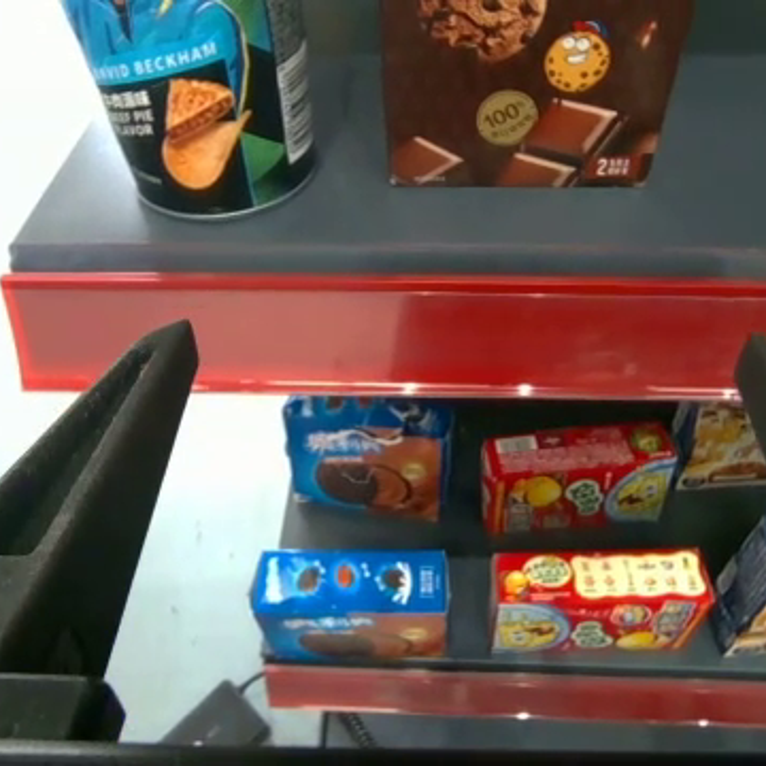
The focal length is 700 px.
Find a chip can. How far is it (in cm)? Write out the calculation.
Position in the image: (194, 60)
Edge pixels: (107, 109), (309, 109)
Size in pixels = 309 - 107 = 202 px
True size ≈ 6.0 cm
Depth = focal length * true size / size in pixels = 700 * 6.0 / 202 = 20.8 cm
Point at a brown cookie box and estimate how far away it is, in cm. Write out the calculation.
Position in the image: (441, 77)
Edge pixels: (384, 93), (669, 93)
Size in pixels = 669 - 384 = 285 px
True size ≈ 8.4 cm
Depth = focal length * true size / size in pixels = 700 * 8.4 / 285 = 20.6 cm
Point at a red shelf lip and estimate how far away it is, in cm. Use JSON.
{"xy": [305, 332], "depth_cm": 21.7}
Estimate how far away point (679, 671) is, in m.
0.497
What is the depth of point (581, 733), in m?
0.548
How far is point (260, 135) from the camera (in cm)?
21.1
